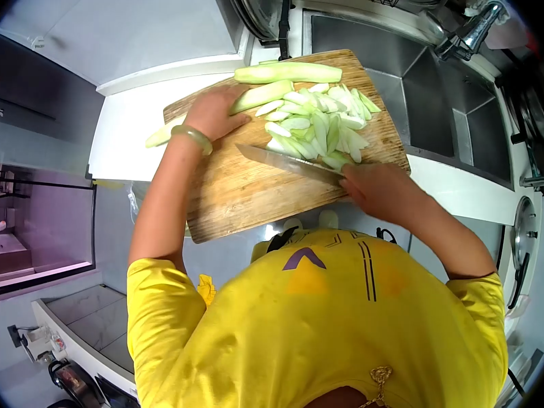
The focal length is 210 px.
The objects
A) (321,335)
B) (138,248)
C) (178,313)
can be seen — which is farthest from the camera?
(138,248)

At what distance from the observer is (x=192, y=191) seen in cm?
36.8

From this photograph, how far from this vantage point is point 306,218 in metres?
1.376

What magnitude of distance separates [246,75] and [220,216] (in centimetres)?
26.6

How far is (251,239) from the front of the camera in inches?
49.72

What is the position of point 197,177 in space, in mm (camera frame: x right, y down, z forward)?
(-137, -50, 368)

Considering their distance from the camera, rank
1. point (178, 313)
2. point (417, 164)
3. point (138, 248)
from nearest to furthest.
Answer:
1. point (178, 313)
2. point (138, 248)
3. point (417, 164)

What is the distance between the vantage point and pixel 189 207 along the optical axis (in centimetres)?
36.8

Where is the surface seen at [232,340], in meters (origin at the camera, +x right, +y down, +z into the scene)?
(-0.037, 0.130, 0.166)

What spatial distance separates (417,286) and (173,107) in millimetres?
520

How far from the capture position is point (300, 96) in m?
0.327

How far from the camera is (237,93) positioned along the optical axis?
0.305 m

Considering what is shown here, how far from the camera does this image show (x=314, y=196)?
354mm

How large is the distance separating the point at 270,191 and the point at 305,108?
15.8 cm

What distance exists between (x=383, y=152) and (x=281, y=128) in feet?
0.642

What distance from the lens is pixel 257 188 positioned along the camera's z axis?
36.3cm

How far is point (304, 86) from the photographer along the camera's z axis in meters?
0.358

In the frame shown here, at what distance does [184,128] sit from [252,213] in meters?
0.181

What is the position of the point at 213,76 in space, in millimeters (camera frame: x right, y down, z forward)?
(-132, -295, 404)

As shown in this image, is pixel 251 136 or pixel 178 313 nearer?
pixel 178 313

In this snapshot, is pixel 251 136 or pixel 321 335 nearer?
pixel 321 335

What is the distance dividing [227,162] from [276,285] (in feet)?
0.789
